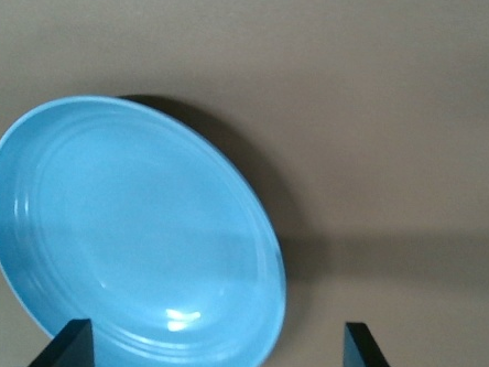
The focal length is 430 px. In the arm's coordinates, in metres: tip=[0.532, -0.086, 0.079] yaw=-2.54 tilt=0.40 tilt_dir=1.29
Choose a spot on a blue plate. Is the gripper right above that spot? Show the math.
Blue plate: pixel (132, 241)
Going straight down, the gripper lands at: (277, 228)
Offset right in the picture ≈ -0.095 m
Offset up in the picture ≈ -0.021 m
Picture right, in the arm's axes = (cos(yaw), sin(yaw)) = (cos(-2.54), sin(-2.54)) = (-0.824, -0.566)
Picture up, in the arm's axes = (-sin(yaw), cos(yaw)) = (0.566, -0.824)
Move = offset right · picture right + offset up · picture up = -0.095 · (-0.824, -0.566) + (-0.021) · (0.566, -0.824) = (0.066, 0.071) m
Target = tip + move = (0.532, -0.086) + (0.066, 0.071) = (0.598, -0.015) m
Length of the move = √(0.066² + 0.071²) = 0.097 m
Lined up (within 0.02 m)? 0.097 ≥ 0.02, so no
